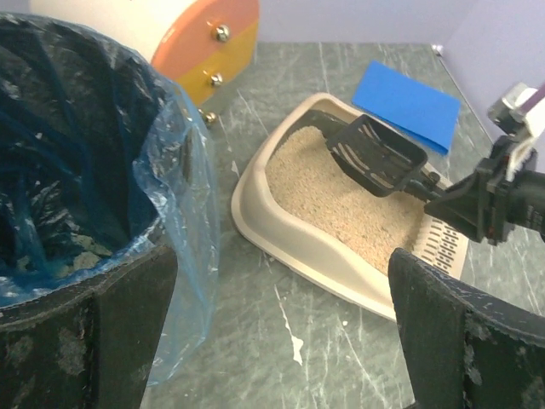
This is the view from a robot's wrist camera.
**What left-right shift would put the TCP in line with the black slotted scoop, in cm?**
It comes to 11.5 centimeters right.

**How far does the arm still need to advance before the fingertips are even with the black slotted scoop, in cm?**
Approximately 28.7 centimeters.

